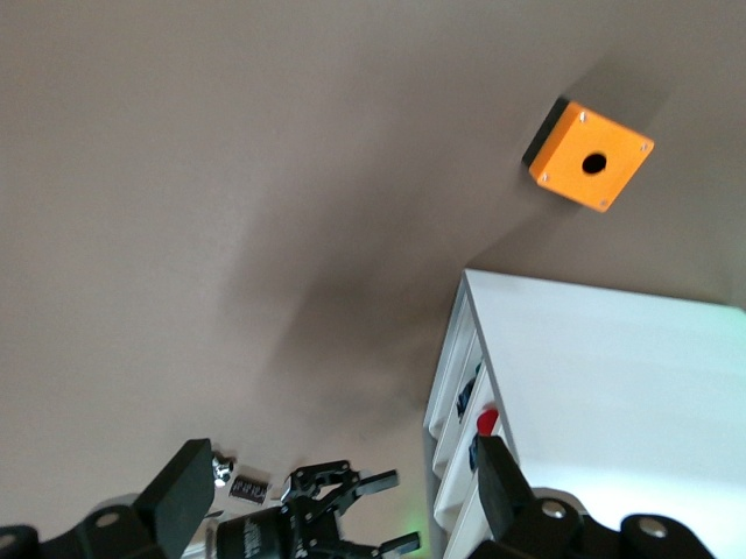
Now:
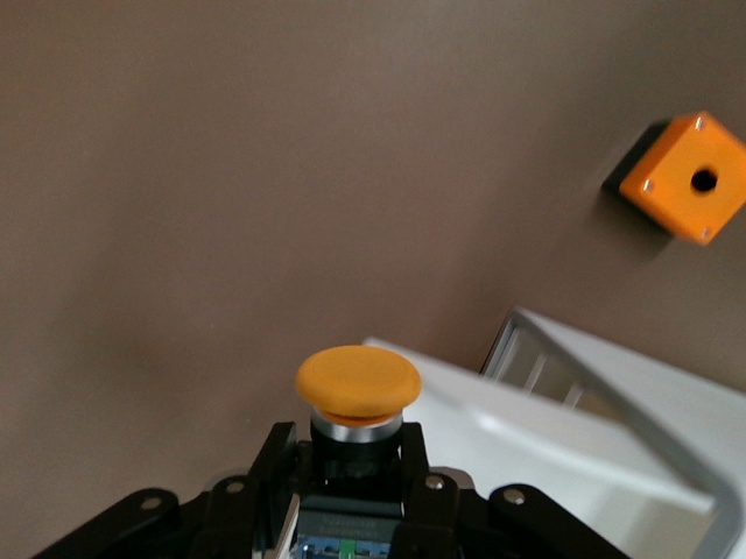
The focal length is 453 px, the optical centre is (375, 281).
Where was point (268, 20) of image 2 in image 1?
[198, 91]
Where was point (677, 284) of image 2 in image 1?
[605, 225]
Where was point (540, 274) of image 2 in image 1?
[481, 239]
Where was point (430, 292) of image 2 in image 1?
[394, 269]
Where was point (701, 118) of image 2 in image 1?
[584, 112]
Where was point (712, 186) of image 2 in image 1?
[602, 167]
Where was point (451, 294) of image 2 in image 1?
[411, 267]
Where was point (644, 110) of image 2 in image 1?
[549, 86]
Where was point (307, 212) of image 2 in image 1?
[280, 231]
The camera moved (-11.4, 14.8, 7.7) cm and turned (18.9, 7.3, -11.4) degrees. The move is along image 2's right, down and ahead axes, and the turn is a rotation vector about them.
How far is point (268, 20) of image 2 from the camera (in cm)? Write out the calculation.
Match in image 1: (198, 91)
Lens distortion: small
With the camera's turn undone = (198, 91) rotated by (-18.9, -7.3, 11.4) degrees = (173, 210)
Parallax in y = 210 - 20 = 190 px
Pixels from centre = 210 - 281 = -71 px
Depth = (focal length · move down - pixels from centre · move ahead) / parallax = (453 · 14.8 - (-71) · 7.7) / 190 = (6704.4 - (-546.7)) / 190 = 7251.1 / 190 = 38.2 cm
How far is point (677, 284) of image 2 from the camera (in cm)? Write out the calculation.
Match in image 1: (605, 225)
Lens distortion: small
With the camera's turn undone = (605, 225) rotated by (-18.9, -7.3, 11.4) degrees = (533, 415)
Parallax in x = 533 - 677 = -144 px
Pixels from centre = 533 - 375 = 158 px
Depth = (focal length · move right - pixels from centre · move ahead) / parallax = (453 · (-11.4) - 158 · 7.7) / (-144) = (-5164.2 - 1216.6) / (-144) = -6380.8 / (-144) = 44.3 cm
